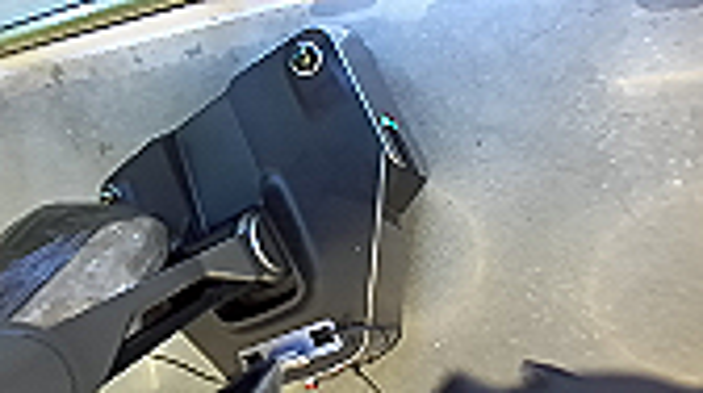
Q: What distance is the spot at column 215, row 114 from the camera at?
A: around 71.6 centimeters
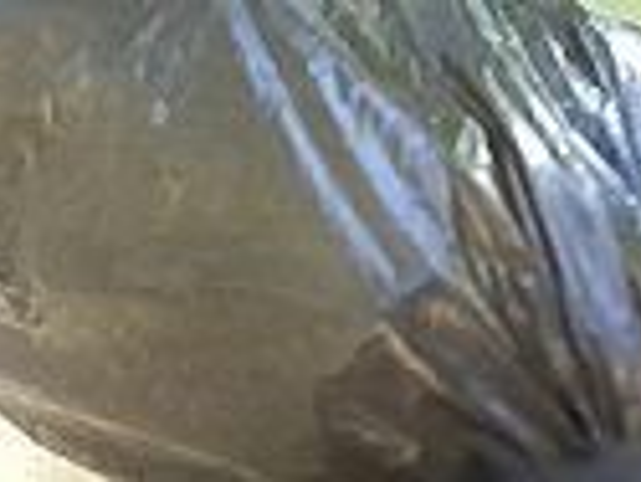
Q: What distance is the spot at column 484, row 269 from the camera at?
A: around 11.0 centimeters
